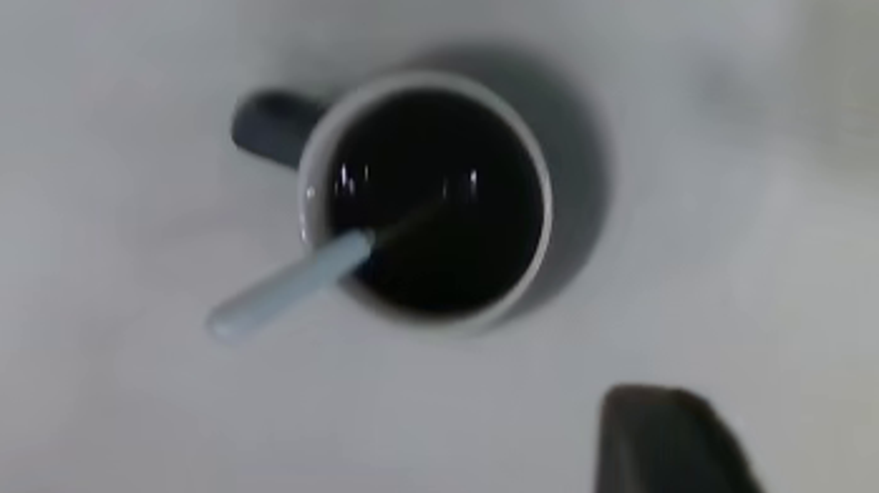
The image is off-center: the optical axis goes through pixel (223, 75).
Query: What are the camera-frame x, y, z coordinates of the handle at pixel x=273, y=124, in centimetres? The axes are x right, y down, z forward.
Result: (1.8, 1.7, 54.3)
Query: Write the position of the coffee relative to the camera as x, y, z, in centimetres, using the axes x right, y down, z forward.
Result: (6.7, 2.2, 50.0)
